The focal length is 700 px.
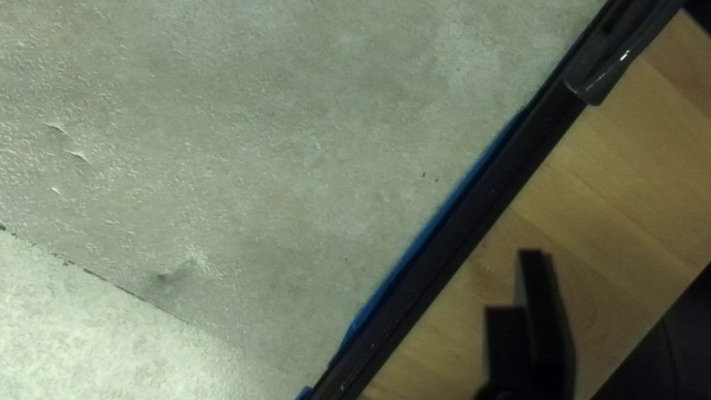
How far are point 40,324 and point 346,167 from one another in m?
0.17

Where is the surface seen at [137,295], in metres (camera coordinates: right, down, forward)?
(-0.111, 0.050, 0.379)

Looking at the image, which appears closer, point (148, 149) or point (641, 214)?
point (148, 149)

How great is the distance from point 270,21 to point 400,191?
10.4 centimetres

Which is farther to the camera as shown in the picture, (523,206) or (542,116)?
(523,206)

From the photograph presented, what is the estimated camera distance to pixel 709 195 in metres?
0.39

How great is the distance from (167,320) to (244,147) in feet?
0.34

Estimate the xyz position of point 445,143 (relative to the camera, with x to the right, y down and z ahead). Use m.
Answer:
(0.047, -0.029, 0.364)

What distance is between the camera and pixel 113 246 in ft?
1.22

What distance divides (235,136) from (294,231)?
0.06m

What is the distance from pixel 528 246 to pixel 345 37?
0.497 ft

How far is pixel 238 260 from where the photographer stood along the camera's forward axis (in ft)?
1.24

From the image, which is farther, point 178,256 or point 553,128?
point 178,256

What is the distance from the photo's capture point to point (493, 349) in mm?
123

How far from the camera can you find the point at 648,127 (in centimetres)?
37.1

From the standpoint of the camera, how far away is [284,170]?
1.194 ft

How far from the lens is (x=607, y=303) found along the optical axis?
15.78 inches

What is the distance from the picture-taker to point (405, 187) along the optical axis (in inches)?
14.56

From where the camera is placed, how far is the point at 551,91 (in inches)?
13.68

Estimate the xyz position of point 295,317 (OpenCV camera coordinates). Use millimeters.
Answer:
(-32, 64, 388)

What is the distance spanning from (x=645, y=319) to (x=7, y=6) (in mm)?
368
